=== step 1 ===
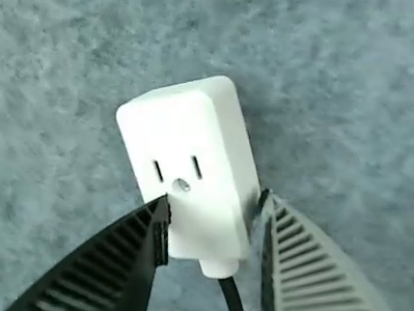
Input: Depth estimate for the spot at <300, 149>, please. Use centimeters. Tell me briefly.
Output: About 13 cm from the camera.
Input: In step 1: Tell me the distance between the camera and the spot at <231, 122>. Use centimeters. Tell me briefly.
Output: Around 11 cm.
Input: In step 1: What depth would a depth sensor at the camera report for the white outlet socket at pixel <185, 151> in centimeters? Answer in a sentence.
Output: The camera is 12 cm from the white outlet socket at pixel <185, 151>.
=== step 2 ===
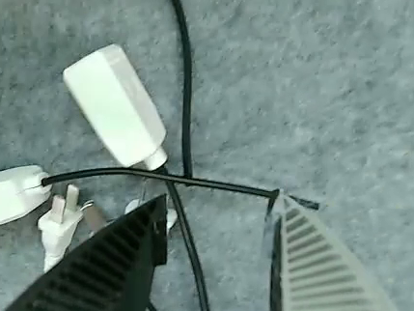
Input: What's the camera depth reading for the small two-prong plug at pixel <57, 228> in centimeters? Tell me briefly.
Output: Maybe 20 cm.
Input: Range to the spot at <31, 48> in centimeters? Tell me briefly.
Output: Roughly 20 cm.
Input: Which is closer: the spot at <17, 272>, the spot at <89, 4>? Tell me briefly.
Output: The spot at <89, 4>, I think.
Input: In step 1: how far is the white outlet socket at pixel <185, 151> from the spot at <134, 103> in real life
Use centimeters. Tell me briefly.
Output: Best guess: 2 cm.
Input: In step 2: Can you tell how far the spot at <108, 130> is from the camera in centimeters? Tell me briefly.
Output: Looks like 18 cm.
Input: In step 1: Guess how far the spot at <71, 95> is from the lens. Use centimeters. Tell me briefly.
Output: Roughly 13 cm.
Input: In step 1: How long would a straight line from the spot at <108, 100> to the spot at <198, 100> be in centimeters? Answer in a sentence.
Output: They're about 3 cm apart.
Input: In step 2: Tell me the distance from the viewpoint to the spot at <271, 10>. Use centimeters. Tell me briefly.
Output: About 18 cm.
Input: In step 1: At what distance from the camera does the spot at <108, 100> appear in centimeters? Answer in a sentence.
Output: It's 13 cm away.
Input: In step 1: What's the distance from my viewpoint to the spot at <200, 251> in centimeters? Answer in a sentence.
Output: I'd say 13 cm.
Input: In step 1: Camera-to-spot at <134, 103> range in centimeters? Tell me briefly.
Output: 12 cm from the camera.
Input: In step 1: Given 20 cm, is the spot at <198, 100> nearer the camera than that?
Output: Yes.
